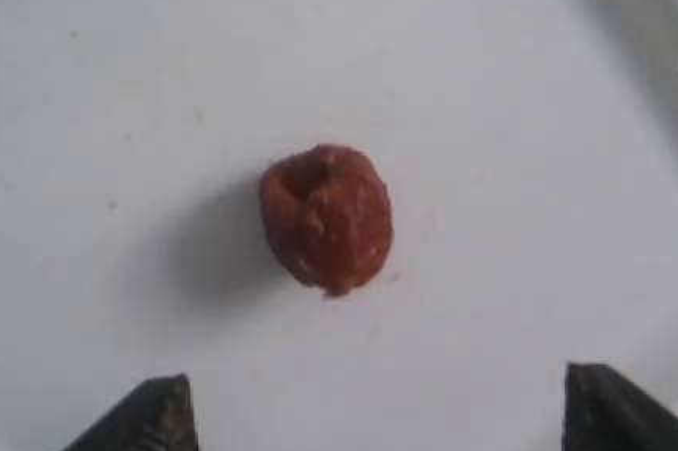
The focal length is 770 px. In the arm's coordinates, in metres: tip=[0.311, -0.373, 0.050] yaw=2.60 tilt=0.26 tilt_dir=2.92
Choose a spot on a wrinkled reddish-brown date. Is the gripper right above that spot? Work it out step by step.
Wrinkled reddish-brown date: pixel (326, 201)
Where the gripper would land: (311, 297)
Gap right in the image ≈ -0.001 m
Gap up in the image ≈ 0.029 m
Image right, in the arm's axes = (cos(yaw), sin(yaw)) = (cos(2.60), sin(2.60)) = (-0.857, 0.516)
Image up, in the arm's axes = (-sin(yaw), cos(yaw)) = (-0.516, -0.857)
Move = gap right * image right + gap up * image up = -0.001 * (-0.857, 0.516) + 0.029 * (-0.516, -0.857) = (-0.014, -0.025) m
New position = tip + move = (0.311, -0.373) + (-0.014, -0.025) = (0.297, -0.398) m
Length of the move = sqrt((-0.014)^2 + (-0.025)^2) = 0.029 m
Lined up (within 0.02 m)? 0.029 >= 0.02, so no
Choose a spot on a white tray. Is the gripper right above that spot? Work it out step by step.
White tray: pixel (92, 63)
Where the gripper would land: (311, 297)
Gap right in the image ≈ -0.041 m
Gap up in the image ≈ 0.051 m
Image right, in the arm's axes = (cos(yaw), sin(yaw)) = (cos(2.60), sin(2.60)) = (-0.857, 0.516)
Image up, in the arm's axes = (-sin(yaw), cos(yaw)) = (-0.516, -0.857)
Move = gap right * image right + gap up * image up = -0.041 * (-0.857, 0.516) + 0.051 * (-0.516, -0.857) = (0.009, -0.065) m
New position = tip + move = (0.311, -0.373) + (0.009, -0.065) = (0.320, -0.438) m
Length of the move = sqrt(0.009^2 + (-0.065)^2) = 0.066 m
Lined up (within 0.02 m)? 0.066 >= 0.02, so no
